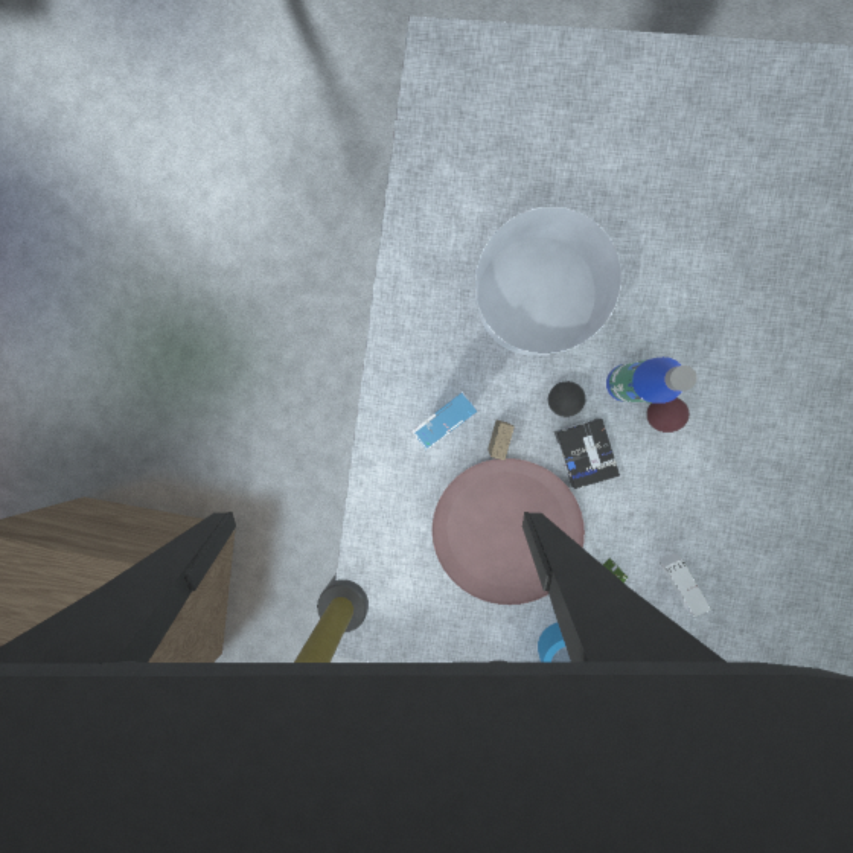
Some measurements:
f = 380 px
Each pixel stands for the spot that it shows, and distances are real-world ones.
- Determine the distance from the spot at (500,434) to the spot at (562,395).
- approx. 114 millimetres
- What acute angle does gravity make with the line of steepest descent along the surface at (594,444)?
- approx. 90 deg
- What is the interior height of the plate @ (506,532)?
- approx. 14 millimetres
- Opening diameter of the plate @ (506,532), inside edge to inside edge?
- approx. 249 millimetres
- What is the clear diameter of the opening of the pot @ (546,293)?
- approx. 199 millimetres
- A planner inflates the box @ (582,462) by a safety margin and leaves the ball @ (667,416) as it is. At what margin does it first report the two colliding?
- approx. 64 millimetres
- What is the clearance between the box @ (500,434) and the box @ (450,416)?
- approx. 45 millimetres
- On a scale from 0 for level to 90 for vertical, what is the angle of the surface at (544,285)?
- approx. 0 deg
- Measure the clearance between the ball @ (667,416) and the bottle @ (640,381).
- approx. 14 millimetres
